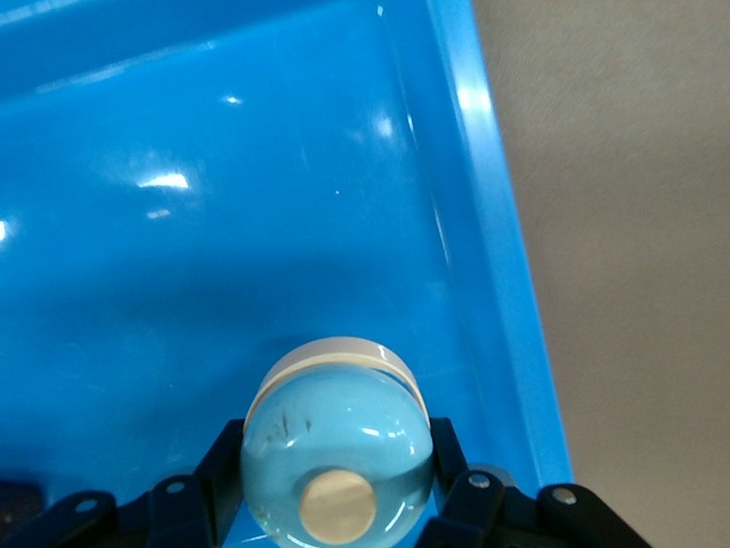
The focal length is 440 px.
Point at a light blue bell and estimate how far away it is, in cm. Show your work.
Location: (338, 452)
Edges: (242, 442), (432, 442)
Size in pixels = 432 - 242 = 190 px
Physical size ≈ 5.4 cm
Distance from the camera = focal length × physical size / size in pixels = 440 × 5.4 / 190 = 12.5 cm
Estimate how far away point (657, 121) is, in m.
0.179
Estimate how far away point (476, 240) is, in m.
0.162
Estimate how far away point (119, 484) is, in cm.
20.7
